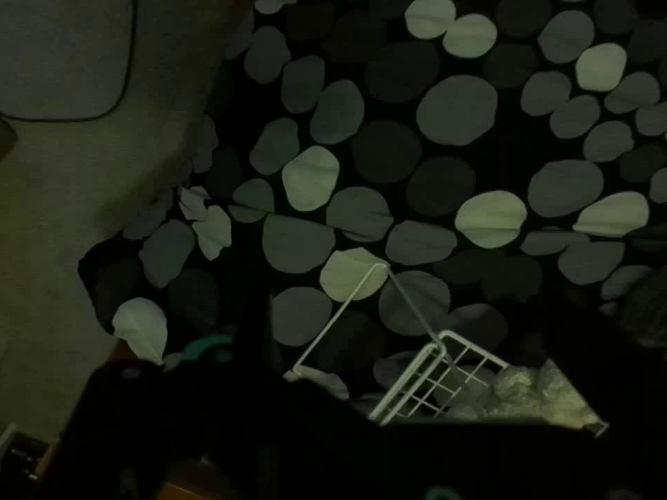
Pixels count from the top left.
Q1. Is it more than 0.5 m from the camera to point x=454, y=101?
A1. yes

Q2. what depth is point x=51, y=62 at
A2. 1.2 m

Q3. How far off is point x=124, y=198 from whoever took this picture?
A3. 1.4 m

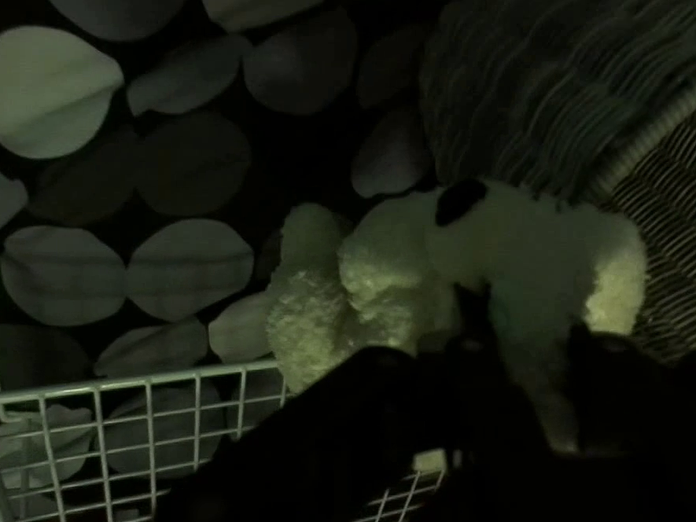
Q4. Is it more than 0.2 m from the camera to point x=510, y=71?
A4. yes

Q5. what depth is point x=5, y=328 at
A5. 0.5 m

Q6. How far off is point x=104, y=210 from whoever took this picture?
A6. 0.4 m

